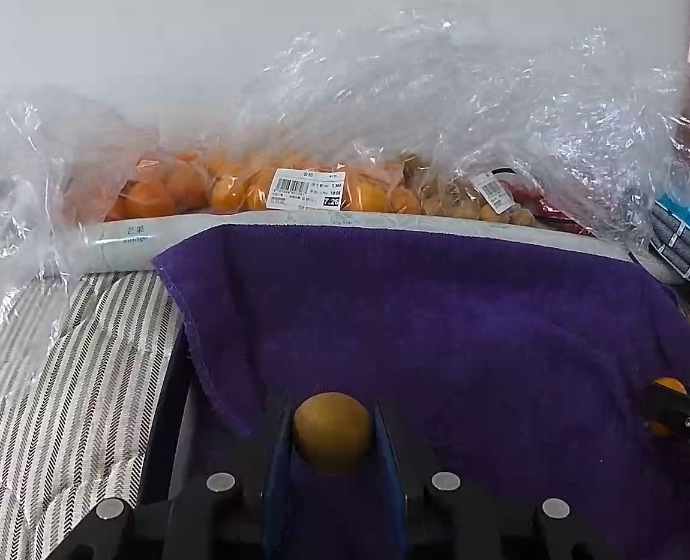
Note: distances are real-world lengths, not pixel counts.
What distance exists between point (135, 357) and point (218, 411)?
0.235 feet

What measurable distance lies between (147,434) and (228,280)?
8.5cm

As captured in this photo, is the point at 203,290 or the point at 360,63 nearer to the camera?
the point at 203,290

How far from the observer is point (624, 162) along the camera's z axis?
25.2 cm

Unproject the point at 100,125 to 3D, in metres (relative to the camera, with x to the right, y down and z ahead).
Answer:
(-0.175, -0.119, 0.209)

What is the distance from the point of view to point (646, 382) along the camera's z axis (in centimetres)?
16.9

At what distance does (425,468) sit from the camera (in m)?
0.081

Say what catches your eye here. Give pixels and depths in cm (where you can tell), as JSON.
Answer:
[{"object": "crumpled clear plastic bags", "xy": [458, 100]}, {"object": "purple terry towel", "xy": [458, 322], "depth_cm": 20.1}, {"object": "small dull yellow-brown round fruit", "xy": [332, 430], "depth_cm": 10.2}, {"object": "bagged orange fruits", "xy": [174, 186], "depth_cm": 27.1}]

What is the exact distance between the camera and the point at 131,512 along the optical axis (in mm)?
60

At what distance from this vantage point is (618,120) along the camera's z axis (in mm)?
243

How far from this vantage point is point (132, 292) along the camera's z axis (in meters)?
0.207

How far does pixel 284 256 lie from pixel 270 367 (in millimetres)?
63

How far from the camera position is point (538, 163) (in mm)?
282

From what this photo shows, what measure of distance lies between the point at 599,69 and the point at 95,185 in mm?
419

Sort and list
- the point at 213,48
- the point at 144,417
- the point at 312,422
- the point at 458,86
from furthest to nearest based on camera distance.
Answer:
the point at 458,86 → the point at 213,48 → the point at 144,417 → the point at 312,422

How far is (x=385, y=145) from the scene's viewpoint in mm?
308

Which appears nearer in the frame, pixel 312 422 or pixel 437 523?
pixel 437 523

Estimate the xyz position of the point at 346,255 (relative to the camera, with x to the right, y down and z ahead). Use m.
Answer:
(0.001, -0.014, 0.206)
